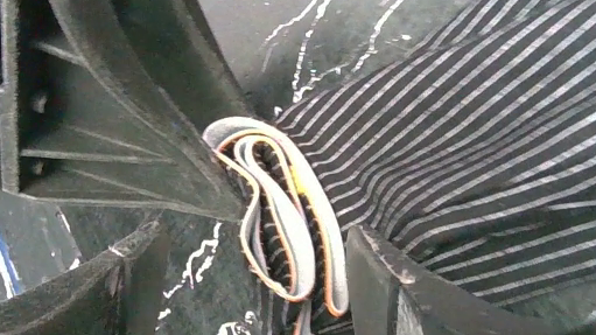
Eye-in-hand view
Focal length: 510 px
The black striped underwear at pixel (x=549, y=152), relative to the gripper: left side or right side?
I'd say right.
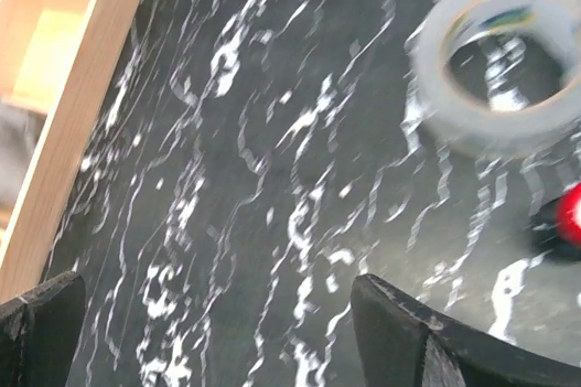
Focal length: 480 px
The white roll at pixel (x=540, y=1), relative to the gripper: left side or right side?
I'd say right.
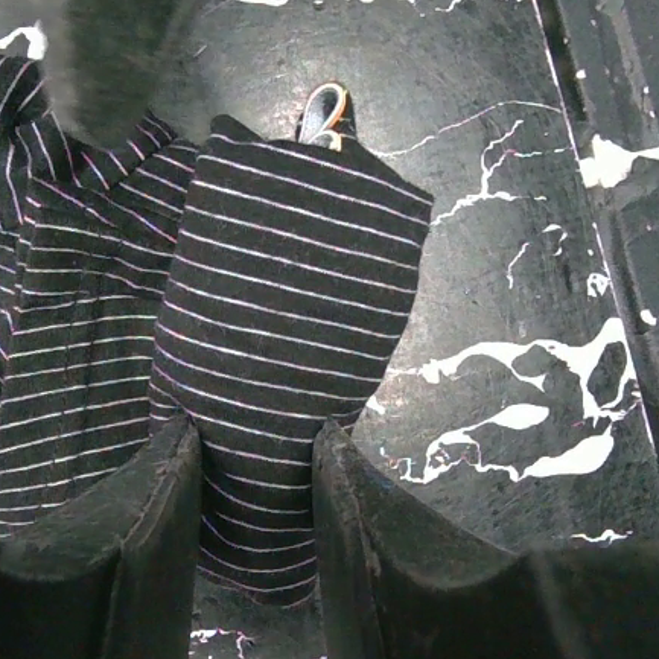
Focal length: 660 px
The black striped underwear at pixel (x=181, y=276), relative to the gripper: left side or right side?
I'd say left.
